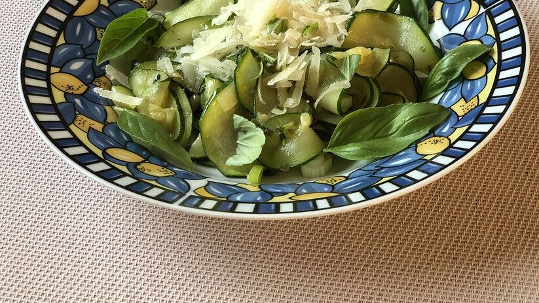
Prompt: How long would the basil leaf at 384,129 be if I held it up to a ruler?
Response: 57 millimeters

